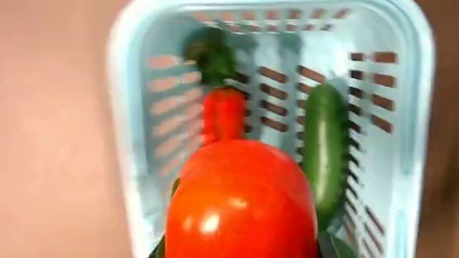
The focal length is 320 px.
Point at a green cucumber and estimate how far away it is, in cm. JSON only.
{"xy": [324, 148], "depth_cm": 32.5}
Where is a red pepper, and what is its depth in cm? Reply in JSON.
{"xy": [222, 114], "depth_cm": 31.9}
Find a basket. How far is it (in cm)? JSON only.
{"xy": [124, 97], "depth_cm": 20.6}
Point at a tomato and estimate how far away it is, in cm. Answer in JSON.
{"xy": [240, 235], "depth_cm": 11.5}
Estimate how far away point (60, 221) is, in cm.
39.7
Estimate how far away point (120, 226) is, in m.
0.397
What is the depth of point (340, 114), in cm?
32.5
